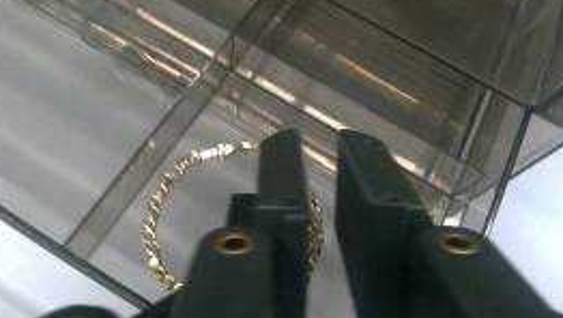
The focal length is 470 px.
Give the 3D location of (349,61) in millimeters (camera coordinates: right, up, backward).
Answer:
(27, 40, -188)

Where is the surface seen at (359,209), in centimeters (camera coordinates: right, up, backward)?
(1.3, -0.8, -7.8)

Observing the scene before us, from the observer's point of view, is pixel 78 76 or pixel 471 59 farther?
pixel 78 76

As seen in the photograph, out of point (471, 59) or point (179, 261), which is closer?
point (471, 59)

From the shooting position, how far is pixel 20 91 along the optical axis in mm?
156

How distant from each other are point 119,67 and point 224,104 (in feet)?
0.13

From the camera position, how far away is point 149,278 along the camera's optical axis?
13.3cm

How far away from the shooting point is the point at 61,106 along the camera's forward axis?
0.514 ft

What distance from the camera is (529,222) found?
0.571ft

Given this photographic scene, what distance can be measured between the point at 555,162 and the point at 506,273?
150 mm

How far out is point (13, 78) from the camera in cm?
15.8

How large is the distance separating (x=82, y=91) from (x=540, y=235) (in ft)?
0.56

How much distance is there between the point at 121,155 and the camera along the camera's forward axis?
0.503 ft

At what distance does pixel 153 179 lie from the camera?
151 millimetres

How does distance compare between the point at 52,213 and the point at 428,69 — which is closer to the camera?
the point at 52,213

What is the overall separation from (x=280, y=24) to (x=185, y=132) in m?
0.06

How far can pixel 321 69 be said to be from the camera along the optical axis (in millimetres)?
184

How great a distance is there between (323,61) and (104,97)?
84 mm

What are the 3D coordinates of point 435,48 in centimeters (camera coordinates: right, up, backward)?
(3.4, 2.5, -10.3)

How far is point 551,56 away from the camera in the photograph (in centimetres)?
9.2

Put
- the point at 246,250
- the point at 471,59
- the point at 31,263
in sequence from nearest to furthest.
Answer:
the point at 246,250 < the point at 471,59 < the point at 31,263

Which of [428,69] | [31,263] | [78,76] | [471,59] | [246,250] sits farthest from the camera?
[428,69]
